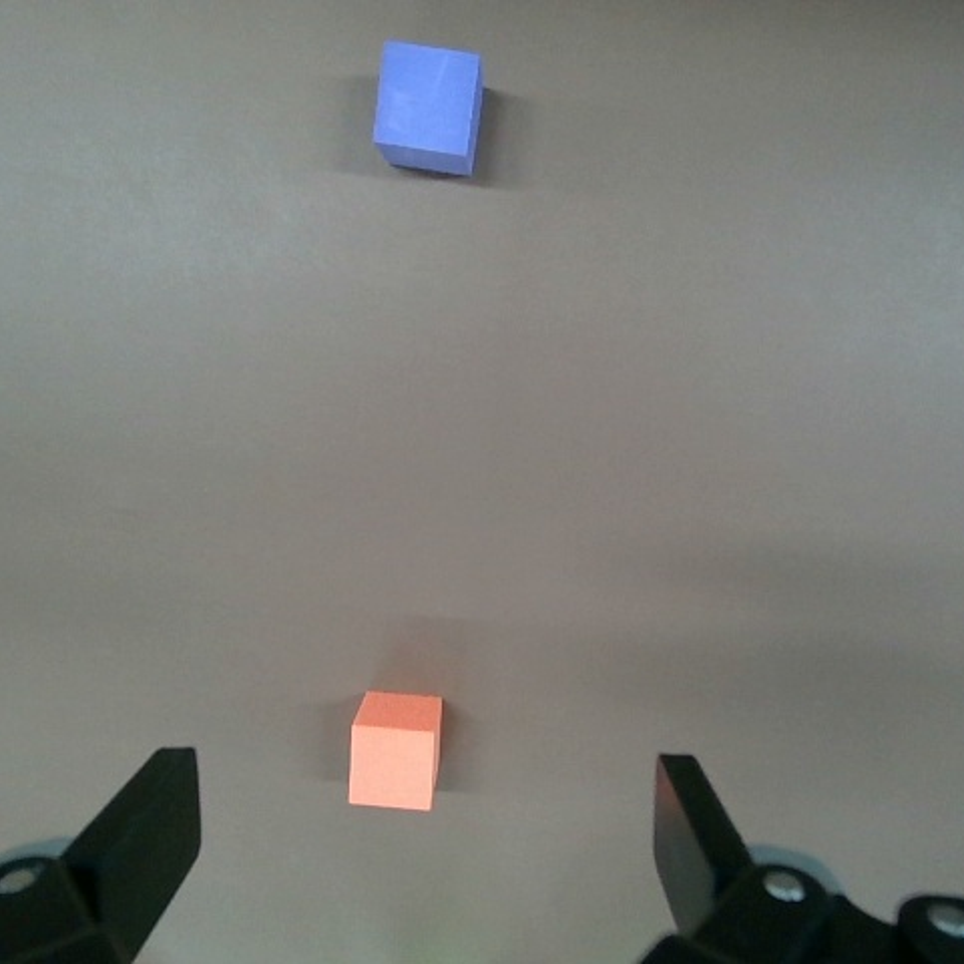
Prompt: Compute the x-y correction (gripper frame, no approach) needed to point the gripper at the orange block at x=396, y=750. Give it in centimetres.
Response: Left: 5.0 cm, down: 17.7 cm

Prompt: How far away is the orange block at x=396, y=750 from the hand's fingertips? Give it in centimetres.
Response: About 42.2 cm

